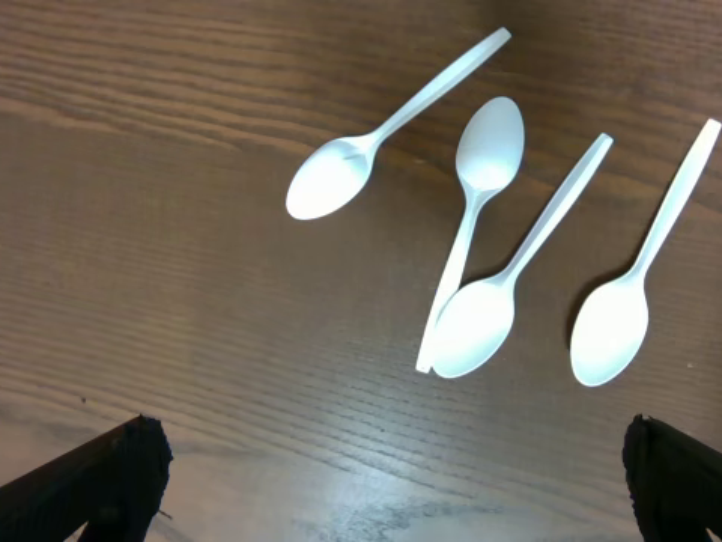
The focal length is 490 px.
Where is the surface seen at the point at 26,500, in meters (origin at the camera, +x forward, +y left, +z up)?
(0.067, 0.044, -0.030)

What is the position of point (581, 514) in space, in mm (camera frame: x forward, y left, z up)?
(271, -126, -139)

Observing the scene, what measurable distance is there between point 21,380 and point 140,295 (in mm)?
98

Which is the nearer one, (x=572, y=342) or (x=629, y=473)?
(x=629, y=473)

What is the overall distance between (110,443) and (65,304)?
28.4cm

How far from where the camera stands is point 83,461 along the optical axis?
0.08 metres

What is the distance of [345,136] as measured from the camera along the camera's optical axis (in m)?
0.30

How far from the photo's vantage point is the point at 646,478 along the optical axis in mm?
84

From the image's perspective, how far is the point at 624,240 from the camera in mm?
273

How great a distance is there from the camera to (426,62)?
0.29m

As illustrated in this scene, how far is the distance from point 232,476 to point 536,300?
21.3 centimetres

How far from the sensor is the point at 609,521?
0.27 metres

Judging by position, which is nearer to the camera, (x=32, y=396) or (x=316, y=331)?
(x=316, y=331)

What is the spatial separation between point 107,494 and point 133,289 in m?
0.26

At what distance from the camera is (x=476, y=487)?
11.05 inches

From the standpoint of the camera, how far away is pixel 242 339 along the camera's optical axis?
12.05 inches

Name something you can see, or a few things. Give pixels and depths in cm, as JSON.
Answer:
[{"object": "spoons", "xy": [485, 286], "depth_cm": 27.5}]
